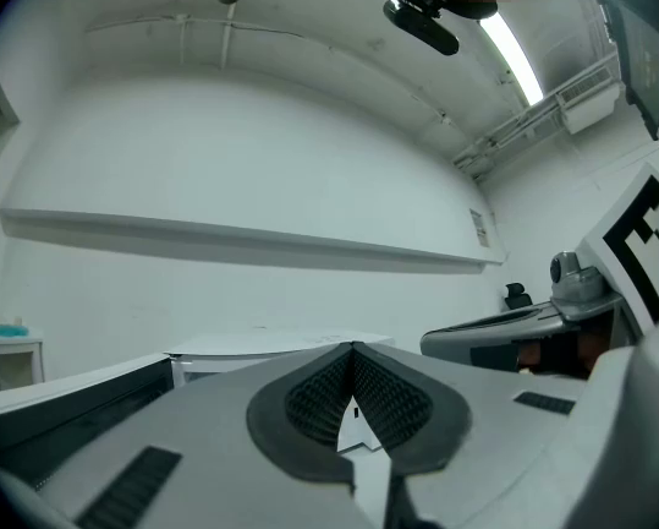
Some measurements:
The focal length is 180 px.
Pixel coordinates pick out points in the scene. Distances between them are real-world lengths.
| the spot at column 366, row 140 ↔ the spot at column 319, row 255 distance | 45.0 inches. |
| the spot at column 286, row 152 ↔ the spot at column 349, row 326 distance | 46.7 inches. |
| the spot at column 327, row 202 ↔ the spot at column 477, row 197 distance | 102.7 inches. |
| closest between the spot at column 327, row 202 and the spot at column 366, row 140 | The spot at column 327, row 202. |
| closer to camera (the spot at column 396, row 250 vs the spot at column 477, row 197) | The spot at column 396, row 250. |
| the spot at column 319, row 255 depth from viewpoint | 45.9 inches. |
